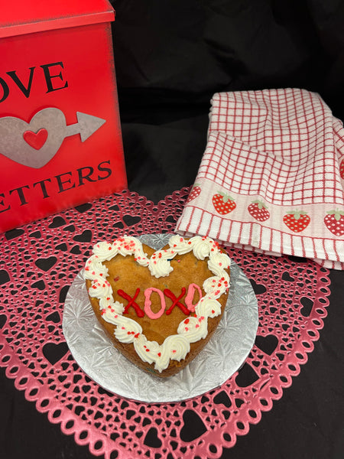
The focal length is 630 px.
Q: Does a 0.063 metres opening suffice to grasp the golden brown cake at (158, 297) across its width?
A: No
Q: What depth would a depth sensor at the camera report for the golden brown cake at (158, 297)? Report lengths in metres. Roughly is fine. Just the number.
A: 0.70
